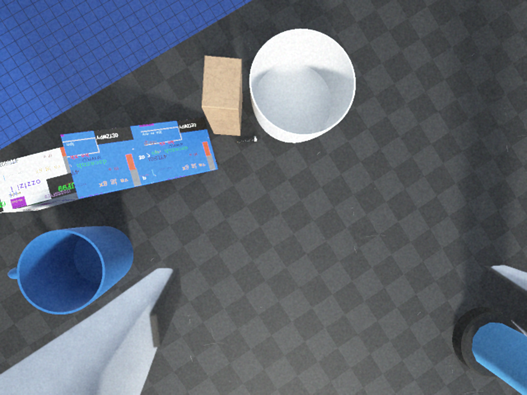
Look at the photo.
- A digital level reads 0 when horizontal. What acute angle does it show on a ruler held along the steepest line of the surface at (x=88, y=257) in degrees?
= 0
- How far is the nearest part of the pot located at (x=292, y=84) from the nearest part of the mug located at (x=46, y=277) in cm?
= 22.0
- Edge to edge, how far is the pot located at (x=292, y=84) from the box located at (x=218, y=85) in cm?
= 0.9
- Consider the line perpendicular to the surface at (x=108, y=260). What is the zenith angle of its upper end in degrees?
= 89
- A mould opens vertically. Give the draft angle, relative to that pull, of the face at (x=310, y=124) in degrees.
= 90
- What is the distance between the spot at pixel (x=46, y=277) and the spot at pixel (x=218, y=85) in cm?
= 28.4
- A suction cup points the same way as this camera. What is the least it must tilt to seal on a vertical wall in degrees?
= 86
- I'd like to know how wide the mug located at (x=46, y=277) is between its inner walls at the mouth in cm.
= 8.1
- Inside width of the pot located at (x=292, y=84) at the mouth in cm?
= 11.7
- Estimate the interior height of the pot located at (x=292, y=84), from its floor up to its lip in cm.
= 6.9
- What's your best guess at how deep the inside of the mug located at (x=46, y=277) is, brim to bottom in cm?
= 8.5
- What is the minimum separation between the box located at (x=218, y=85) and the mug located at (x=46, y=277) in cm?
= 17.3
